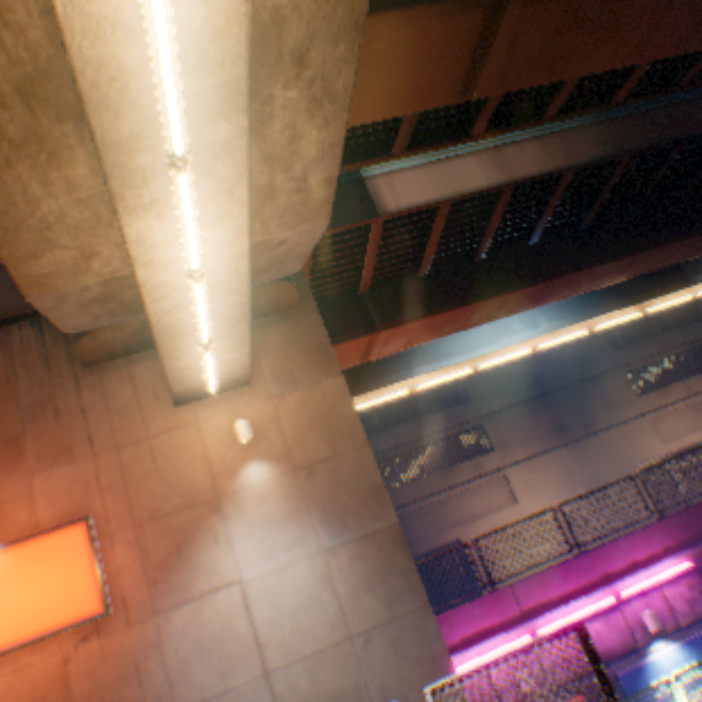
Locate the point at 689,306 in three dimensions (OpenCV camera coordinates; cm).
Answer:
(2208, -304, 4680)

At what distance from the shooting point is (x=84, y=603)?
498 inches

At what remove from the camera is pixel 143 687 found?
12.5m

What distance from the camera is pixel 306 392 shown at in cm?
1460

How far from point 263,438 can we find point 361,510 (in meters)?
2.28

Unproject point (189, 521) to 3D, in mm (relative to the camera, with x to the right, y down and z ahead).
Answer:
(-2890, 2986, 13479)

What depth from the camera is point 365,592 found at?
13.4 m

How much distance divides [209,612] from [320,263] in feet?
27.8

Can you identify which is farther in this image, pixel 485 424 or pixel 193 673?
pixel 485 424

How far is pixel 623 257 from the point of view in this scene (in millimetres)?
20936

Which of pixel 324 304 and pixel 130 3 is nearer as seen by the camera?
pixel 130 3

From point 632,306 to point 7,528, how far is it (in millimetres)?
22058

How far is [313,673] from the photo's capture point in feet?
42.2

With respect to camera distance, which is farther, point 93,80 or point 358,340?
point 358,340

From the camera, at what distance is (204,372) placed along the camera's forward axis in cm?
1299

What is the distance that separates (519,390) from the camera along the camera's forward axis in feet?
139

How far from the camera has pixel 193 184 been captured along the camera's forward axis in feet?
25.3

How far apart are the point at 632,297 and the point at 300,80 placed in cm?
2212

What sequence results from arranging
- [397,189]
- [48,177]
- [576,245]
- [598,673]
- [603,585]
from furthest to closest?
[576,245]
[603,585]
[397,189]
[48,177]
[598,673]

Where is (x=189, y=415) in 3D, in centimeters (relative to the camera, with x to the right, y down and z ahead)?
(-309, 116, 1417)

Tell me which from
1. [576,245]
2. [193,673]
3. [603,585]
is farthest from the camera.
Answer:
[576,245]

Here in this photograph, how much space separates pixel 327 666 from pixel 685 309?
1620 inches

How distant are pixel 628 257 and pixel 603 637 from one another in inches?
402
